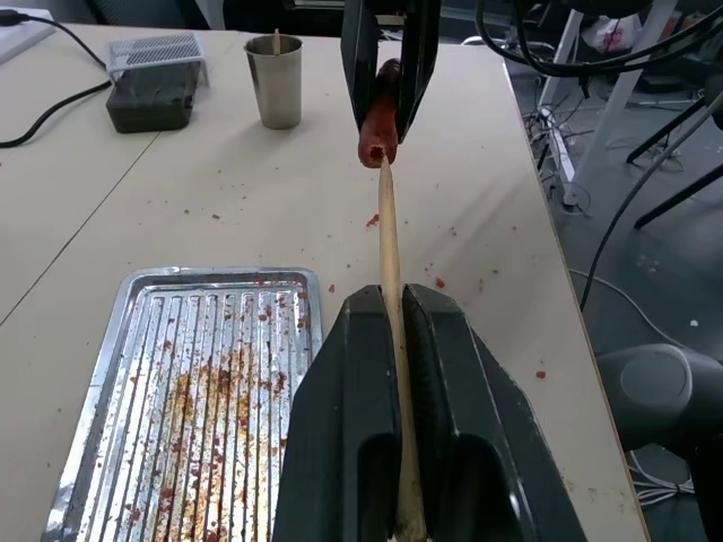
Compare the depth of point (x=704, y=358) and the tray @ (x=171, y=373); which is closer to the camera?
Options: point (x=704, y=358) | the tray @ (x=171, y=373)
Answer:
the tray @ (x=171, y=373)
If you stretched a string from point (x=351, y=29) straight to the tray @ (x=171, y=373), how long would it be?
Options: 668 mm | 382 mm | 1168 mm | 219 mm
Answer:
219 mm
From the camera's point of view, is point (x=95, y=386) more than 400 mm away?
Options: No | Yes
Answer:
No
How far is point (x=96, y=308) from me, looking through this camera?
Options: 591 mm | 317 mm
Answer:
317 mm
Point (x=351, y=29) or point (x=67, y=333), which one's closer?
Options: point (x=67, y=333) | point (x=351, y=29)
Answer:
point (x=351, y=29)
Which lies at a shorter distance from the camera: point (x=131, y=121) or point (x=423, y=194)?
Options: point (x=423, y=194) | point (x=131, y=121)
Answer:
point (x=423, y=194)
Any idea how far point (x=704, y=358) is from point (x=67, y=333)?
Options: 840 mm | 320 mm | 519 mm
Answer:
519 mm
